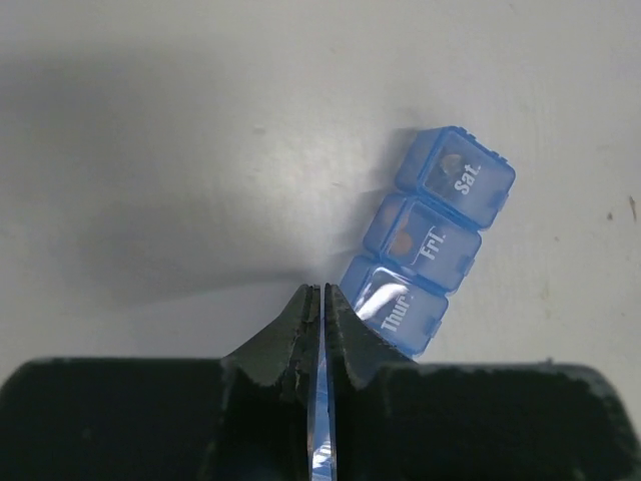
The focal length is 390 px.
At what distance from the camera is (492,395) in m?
0.032

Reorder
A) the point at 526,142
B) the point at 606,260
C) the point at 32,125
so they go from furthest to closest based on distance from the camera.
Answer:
the point at 606,260 > the point at 526,142 > the point at 32,125

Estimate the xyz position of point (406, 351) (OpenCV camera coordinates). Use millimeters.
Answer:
(34, 42, 155)

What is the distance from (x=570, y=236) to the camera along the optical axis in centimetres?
19.8

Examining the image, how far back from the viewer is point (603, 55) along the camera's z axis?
7.19 inches

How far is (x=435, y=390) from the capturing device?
1.28 inches

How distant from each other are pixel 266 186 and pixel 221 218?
21 millimetres

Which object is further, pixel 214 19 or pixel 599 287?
pixel 599 287

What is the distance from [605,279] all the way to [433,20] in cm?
16.4

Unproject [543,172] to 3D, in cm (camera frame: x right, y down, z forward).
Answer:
(10.6, -3.4, 18.6)

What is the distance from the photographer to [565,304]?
207 mm

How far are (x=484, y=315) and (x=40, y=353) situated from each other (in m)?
0.188

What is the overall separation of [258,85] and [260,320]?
90mm

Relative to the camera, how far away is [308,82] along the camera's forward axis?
0.480 ft

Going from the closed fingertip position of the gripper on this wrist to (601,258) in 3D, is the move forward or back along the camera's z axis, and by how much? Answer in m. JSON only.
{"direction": "forward", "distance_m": 0.058}

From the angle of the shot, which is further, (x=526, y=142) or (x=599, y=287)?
(x=599, y=287)

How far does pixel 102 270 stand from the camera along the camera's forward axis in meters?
0.139

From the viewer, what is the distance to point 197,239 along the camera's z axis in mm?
146

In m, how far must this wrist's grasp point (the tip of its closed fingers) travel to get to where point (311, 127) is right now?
0.063

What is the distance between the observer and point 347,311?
0.110 m

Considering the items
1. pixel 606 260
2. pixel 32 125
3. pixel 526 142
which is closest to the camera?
pixel 32 125

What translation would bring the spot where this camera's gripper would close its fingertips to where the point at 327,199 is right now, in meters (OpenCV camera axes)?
(0.002, -0.036, 0.008)

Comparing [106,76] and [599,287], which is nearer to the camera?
[106,76]

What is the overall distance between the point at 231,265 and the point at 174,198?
1.27 inches

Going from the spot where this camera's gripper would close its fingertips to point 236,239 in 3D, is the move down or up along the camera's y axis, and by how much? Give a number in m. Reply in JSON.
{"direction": "up", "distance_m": 0.020}

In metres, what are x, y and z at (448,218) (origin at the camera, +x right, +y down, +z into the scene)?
(0.049, -0.010, 0.150)

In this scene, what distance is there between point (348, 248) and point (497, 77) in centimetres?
9.8
